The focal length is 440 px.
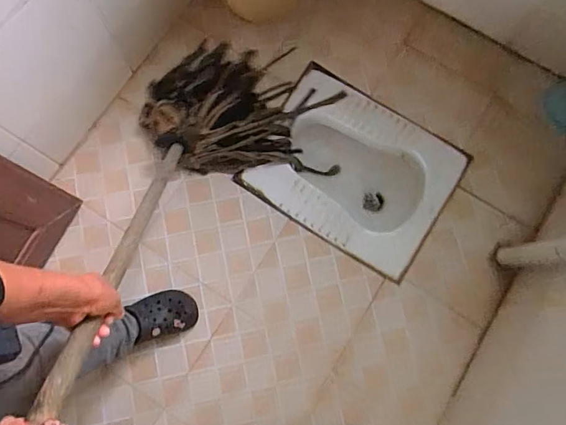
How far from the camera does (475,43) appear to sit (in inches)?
47.65

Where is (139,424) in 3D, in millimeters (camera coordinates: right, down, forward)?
(-343, 504, 1042)

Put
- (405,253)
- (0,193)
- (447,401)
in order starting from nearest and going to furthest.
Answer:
(0,193), (447,401), (405,253)

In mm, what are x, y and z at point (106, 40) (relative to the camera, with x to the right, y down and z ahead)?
(-445, -435, 1103)

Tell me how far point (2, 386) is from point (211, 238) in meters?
0.63

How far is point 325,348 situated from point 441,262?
1.210ft

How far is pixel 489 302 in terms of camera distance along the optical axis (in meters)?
1.08

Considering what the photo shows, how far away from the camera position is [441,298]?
1.10 meters

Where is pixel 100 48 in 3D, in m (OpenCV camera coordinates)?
(-0.456, -0.410, 1.094)

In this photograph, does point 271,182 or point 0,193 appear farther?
point 271,182

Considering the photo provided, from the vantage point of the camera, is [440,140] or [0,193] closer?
[0,193]

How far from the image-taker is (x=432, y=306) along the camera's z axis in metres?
1.09

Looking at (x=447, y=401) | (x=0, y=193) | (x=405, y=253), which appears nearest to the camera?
(x=0, y=193)

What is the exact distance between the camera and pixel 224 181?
116.3cm

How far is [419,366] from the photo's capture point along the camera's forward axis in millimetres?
1044

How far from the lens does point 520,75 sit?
117.9 cm

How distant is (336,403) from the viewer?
40.99 inches

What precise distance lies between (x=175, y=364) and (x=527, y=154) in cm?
104.8

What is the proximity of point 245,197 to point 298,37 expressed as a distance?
485mm

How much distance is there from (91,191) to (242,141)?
41.6 centimetres

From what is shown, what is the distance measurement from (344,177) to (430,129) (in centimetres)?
26.7

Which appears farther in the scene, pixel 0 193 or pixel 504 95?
pixel 504 95

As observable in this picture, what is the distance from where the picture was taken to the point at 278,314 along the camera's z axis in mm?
1105
